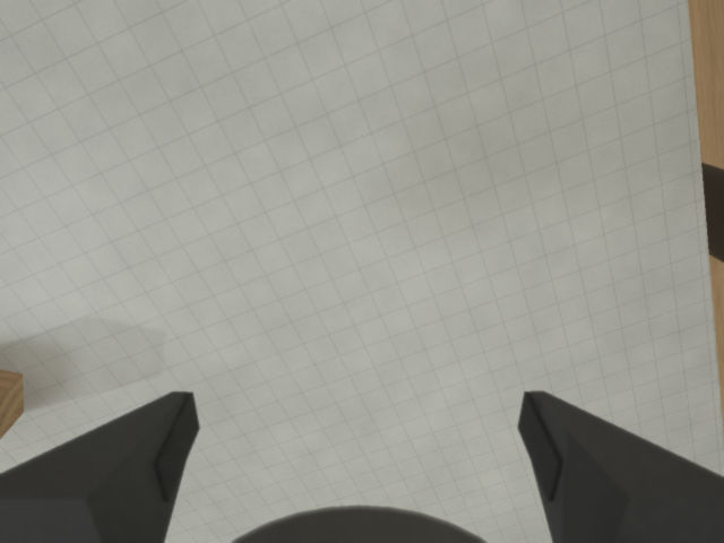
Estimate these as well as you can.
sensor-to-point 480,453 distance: 24.8 centimetres.
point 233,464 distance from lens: 24.5 centimetres.
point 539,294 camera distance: 20.8 centimetres.
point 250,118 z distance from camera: 17.2 centimetres.
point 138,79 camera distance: 16.5 centimetres.
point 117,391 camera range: 22.2 centimetres.
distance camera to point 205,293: 20.2 centimetres.
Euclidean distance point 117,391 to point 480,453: 18.3 centimetres.
